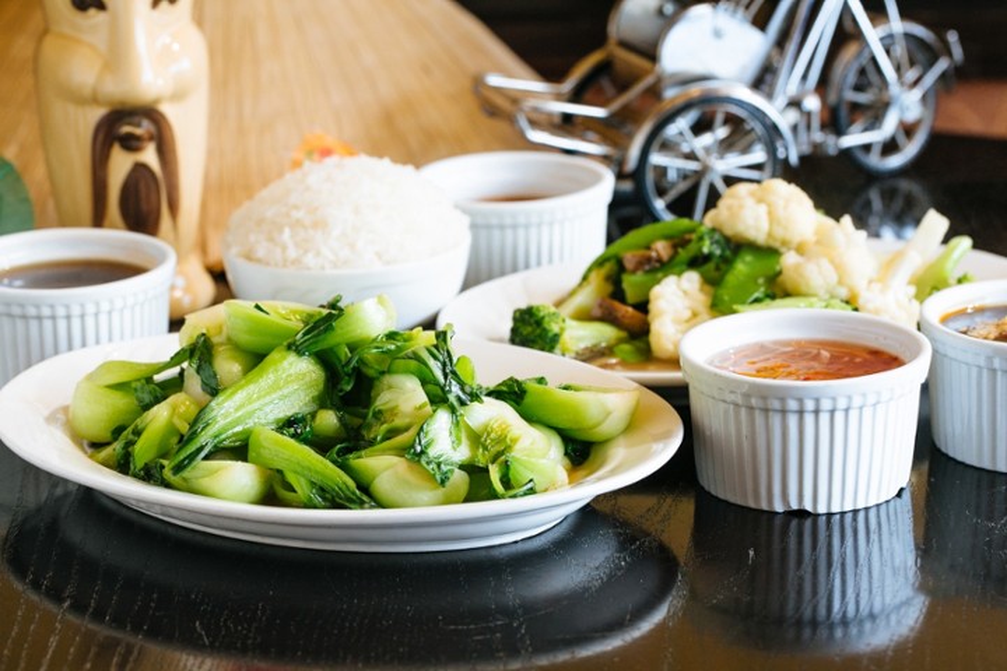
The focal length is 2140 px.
**What is the distance between the camera and the green vegetable dish at (333,414) in centimeters? No need to be exact.**
77 cm

**I need to know which is nearer the camera, the cauliflower floret at (765,214) or the white ceramic bowl at (803,415).**
the white ceramic bowl

**Check whether the distance from the camera to the bowl of rice at (348,239) is below 200 cm.**
yep

**What's the distance between the white ceramic bowl at (803,415) and the broccoli floret at (562,333) in centimeters? No need to be exact.**
16 cm

**Estimate the distance from the camera to pixel (371,323). Answer in centimeters. No need to be exact.**
77 cm

